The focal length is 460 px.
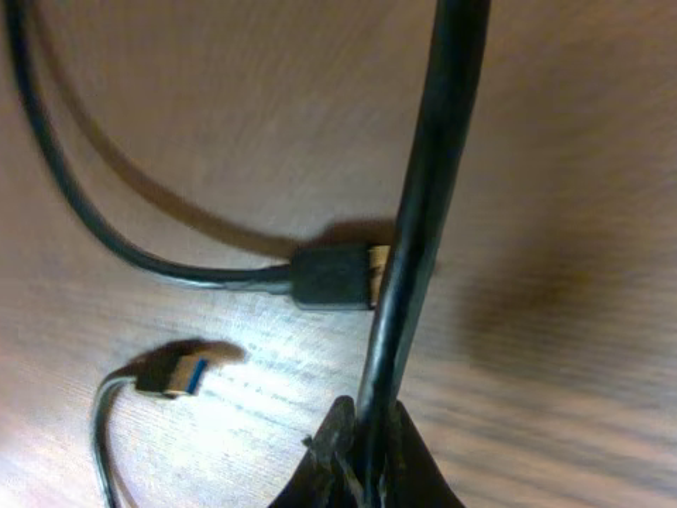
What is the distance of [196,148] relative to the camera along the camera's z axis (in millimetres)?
128

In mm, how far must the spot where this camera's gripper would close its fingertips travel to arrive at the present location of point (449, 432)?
26

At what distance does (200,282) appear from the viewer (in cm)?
14.1

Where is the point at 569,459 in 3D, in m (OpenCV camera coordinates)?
(0.049, 0.044, 0.094)

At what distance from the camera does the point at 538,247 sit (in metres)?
0.084

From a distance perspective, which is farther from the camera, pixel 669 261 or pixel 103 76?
pixel 103 76

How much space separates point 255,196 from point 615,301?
0.086m

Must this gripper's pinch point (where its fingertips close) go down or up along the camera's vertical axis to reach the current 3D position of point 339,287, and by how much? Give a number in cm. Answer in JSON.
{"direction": "up", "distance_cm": 2.7}

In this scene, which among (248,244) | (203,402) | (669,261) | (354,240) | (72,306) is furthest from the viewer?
(72,306)

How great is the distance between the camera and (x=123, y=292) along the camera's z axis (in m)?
0.173

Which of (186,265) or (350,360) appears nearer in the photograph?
(350,360)

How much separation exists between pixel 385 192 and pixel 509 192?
1.05 inches

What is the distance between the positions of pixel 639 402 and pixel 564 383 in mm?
13

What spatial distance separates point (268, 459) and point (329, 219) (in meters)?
0.092

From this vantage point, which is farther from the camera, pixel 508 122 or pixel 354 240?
pixel 354 240

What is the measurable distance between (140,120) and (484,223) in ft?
0.343

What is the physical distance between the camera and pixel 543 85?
0.075 meters

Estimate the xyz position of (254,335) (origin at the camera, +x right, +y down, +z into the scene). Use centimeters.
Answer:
(-2.5, 2.4, 13.9)

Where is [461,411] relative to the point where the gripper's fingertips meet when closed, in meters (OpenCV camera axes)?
(0.021, 0.002, 0.011)

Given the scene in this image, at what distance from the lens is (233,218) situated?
0.128 meters

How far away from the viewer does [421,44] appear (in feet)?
0.279

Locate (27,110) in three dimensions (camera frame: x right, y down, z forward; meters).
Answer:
(-0.110, -0.051, 0.171)

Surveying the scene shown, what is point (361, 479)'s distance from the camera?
0.082 m

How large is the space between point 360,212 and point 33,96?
134 millimetres

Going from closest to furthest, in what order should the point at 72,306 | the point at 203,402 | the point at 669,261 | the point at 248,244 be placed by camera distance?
1. the point at 669,261
2. the point at 248,244
3. the point at 203,402
4. the point at 72,306

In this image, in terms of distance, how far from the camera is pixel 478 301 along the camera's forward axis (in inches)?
3.71

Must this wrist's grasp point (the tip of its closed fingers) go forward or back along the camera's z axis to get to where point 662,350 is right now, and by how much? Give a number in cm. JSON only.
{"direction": "back", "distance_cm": 1.8}
